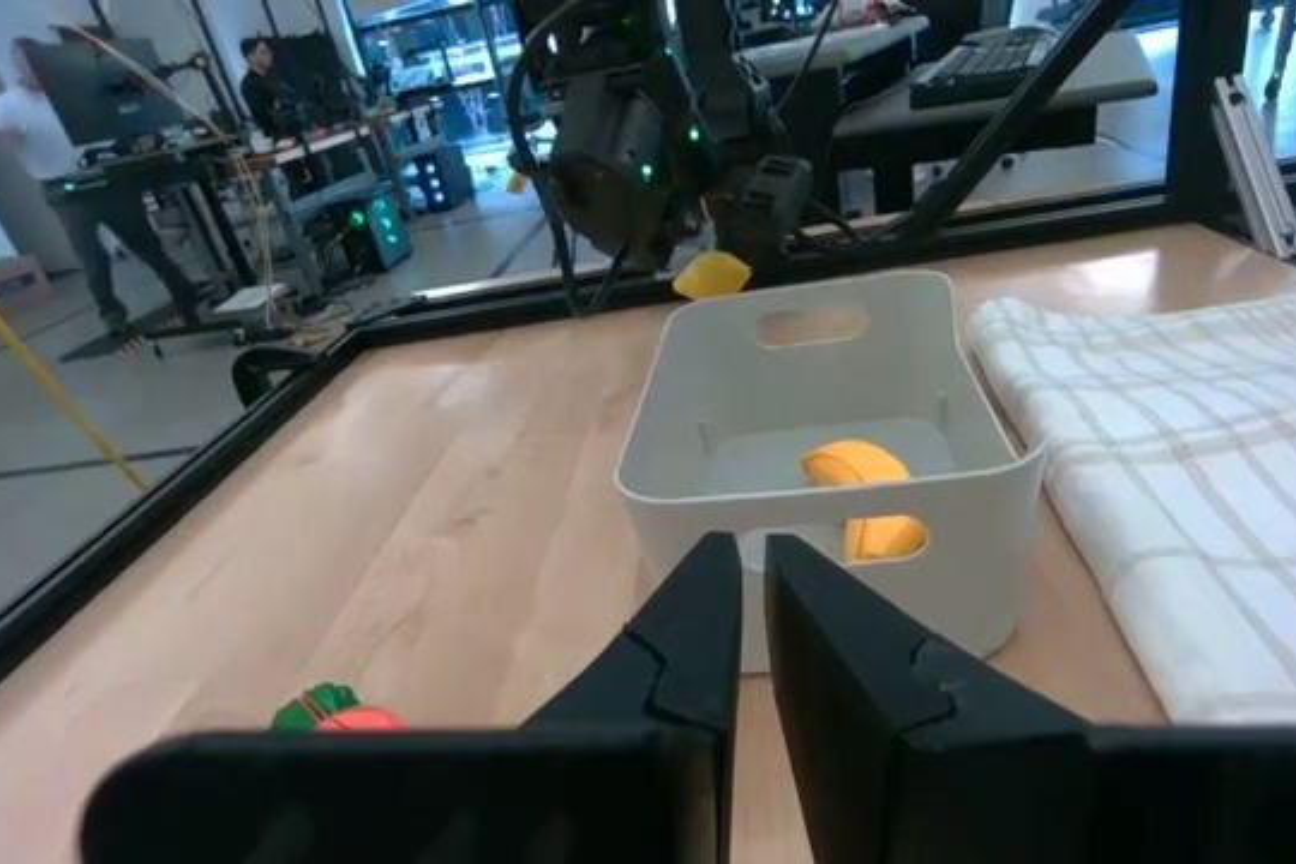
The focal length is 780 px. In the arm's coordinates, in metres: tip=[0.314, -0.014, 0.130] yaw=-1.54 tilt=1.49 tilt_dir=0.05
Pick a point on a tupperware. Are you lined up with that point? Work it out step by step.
Tupperware: pixel (658, 469)
Where the gripper would land if lowered vertically: below the image
Gap right in the image: about -0.038 m
Gap up in the image: about 0.204 m
Image right, in the arm's axes = (cos(yaw), sin(yaw)) = (cos(-1.54), sin(-1.54)) = (0.031, -1.000)
Image up, in the arm's axes = (-sin(yaw), cos(yaw)) = (1.000, 0.031)
Move = gap right * image right + gap up * image up = -0.038 * (0.031, -1.000) + 0.204 * (1.000, 0.031) = (0.203, 0.044) m
Goal = tip + move = (0.314, -0.014) + (0.203, 0.044) = (0.517, 0.030) m
Length of the move = sqrt(0.203^2 + 0.044^2) = 0.208 m
Lined up (within 0.02 m)? 0.208 >= 0.02, so no
